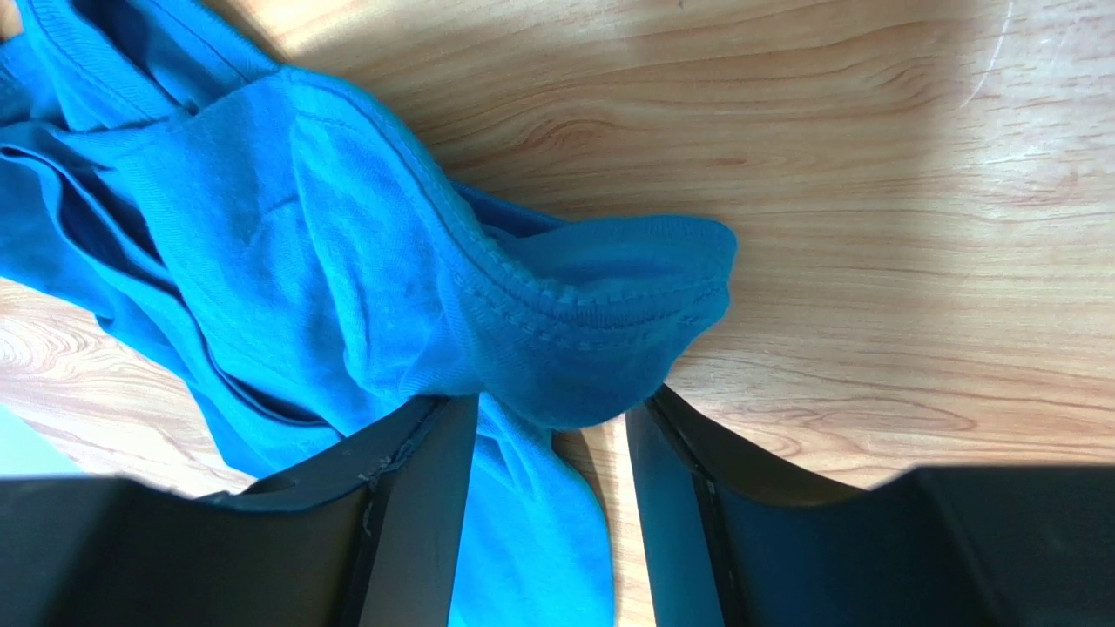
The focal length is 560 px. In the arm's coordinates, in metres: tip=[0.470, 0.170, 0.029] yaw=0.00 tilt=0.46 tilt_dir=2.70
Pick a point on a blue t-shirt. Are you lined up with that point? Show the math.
Blue t-shirt: pixel (233, 210)
Going straight down, the gripper lands at: (563, 351)
Offset right in the image ≈ -0.080 m
Offset up in the image ≈ 0.040 m
Image right, in the arm's axes = (cos(yaw), sin(yaw)) = (cos(0.00), sin(0.00)) = (1.000, 0.000)
Image up, in the arm's axes = (-sin(yaw), cos(yaw)) = (0.000, 1.000)
Move = offset right · image right + offset up · image up = -0.080 · (1.000, 0.000) + 0.040 · (0.000, 1.000) = (-0.080, 0.040) m
Goal = tip + move = (0.470, 0.170) + (-0.080, 0.040) = (0.390, 0.210) m
Length of the move = √((-0.080)² + 0.040²) = 0.089 m
Lined up (within 0.02 m)? 0.089 ≥ 0.02, so no
